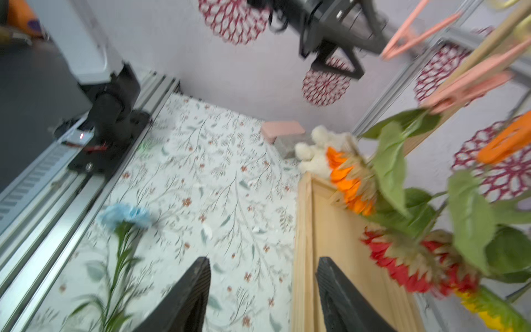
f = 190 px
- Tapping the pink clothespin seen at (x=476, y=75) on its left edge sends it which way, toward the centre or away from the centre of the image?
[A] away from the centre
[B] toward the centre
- A
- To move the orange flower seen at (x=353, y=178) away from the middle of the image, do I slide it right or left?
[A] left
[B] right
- B
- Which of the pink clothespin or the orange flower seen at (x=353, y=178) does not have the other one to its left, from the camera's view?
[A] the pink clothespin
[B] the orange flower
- B
